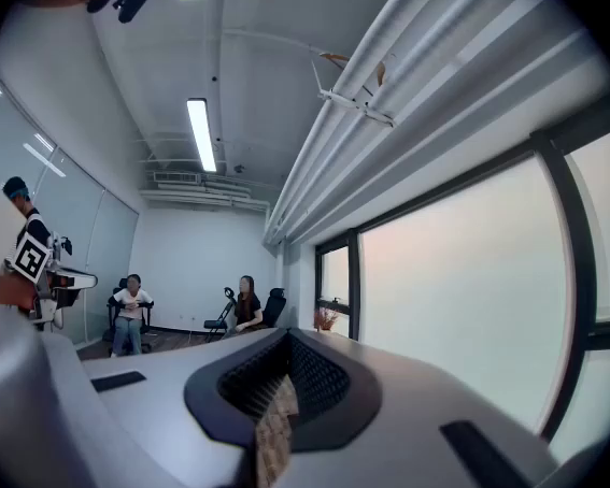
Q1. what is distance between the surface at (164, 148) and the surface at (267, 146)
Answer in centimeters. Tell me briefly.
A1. About 193 centimetres, straight-line.

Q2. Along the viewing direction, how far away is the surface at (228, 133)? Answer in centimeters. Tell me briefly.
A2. Roughly 202 centimetres.

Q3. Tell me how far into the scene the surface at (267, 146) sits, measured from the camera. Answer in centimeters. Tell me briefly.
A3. The depth is 235 centimetres.

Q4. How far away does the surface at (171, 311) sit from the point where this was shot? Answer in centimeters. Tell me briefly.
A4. 246 centimetres, roughly.

